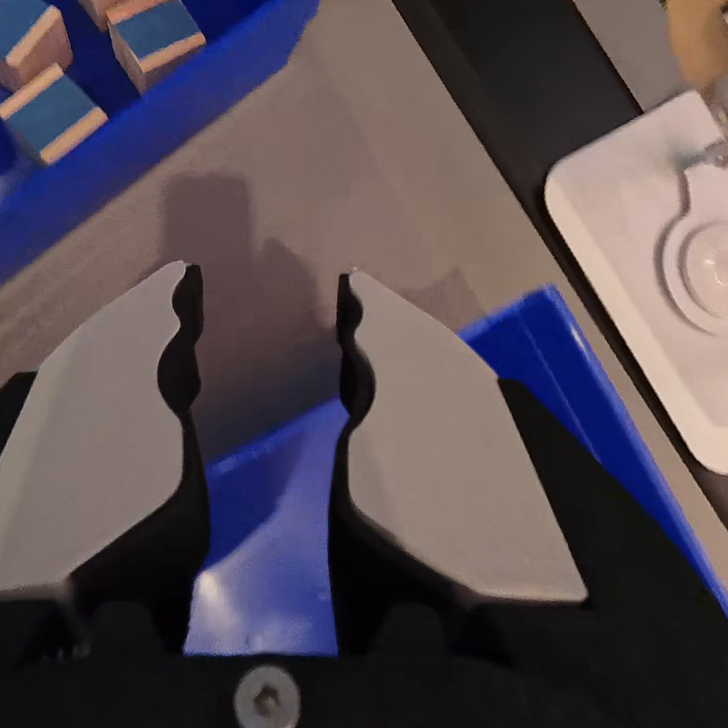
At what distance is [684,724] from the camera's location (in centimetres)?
6.1

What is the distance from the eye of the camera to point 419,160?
0.35 m

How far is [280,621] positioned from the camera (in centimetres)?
31.0

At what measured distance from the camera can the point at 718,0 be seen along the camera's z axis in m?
0.24

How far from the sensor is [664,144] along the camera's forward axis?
402 mm

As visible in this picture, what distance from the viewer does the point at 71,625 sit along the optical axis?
0.06 m
